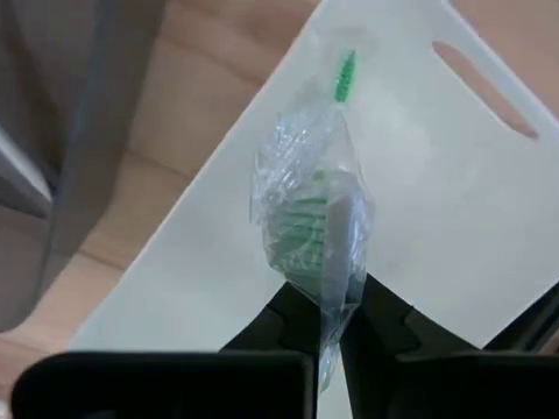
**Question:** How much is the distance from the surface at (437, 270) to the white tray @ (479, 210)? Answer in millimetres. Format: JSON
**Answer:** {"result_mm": 44}

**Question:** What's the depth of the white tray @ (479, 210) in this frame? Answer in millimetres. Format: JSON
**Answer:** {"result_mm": 216}

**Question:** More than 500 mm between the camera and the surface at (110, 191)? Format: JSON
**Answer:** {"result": false}

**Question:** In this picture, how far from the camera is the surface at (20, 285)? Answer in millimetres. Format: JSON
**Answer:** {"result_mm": 231}

